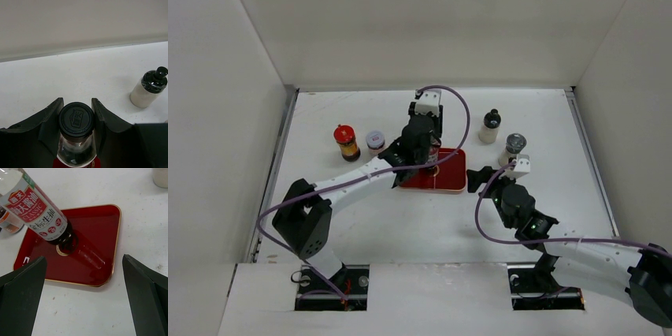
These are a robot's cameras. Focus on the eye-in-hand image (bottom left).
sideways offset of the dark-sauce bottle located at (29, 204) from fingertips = 8.5 centimeters left
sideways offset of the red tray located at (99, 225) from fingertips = 2.7 centimeters right
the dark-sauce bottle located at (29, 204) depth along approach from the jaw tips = 12.1 centimeters
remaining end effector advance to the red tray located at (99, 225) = 16.1 centimeters
